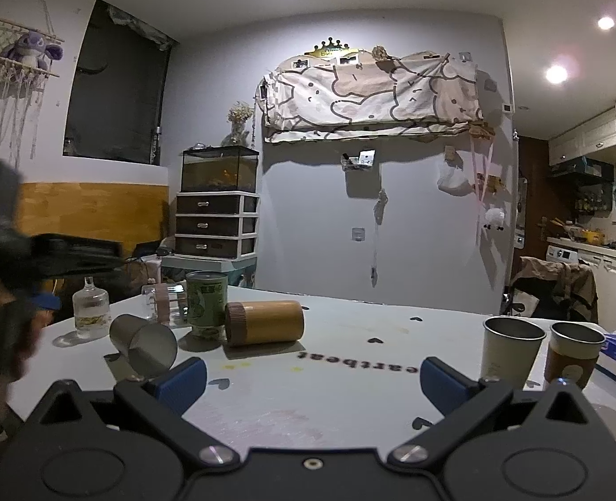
Question: Verify: the spot at pixel (99, 317) has smaller depth from the camera than the spot at pixel (426, 321).
Answer: Yep

Question: Which one is more in the foreground, the spot at pixel (241, 90) or the spot at pixel (245, 435)? Tell me briefly.
Answer: The spot at pixel (245, 435), by the look of it.

Question: How much distance separates the camera from the spot at pixel (272, 87)? Tell me briefly.
Answer: Looks like 1396mm.

Question: distance from camera to the spot at pixel (555, 46)? Tell me briefly.
Answer: Somewhere near 1124mm.

Question: Could you check if the spot at pixel (170, 268) is closer to the camera than 600mm?
Answer: Nope

Question: Estimate how far the spot at pixel (426, 321) lies from the spot at pixel (555, 46) in the physical scene. Tell me briefly.
Answer: roughly 1699mm

Question: How far is it from the spot at pixel (245, 435) over to the spot at pixel (272, 87)? Tell me briefly.
Answer: Looks like 1455mm.

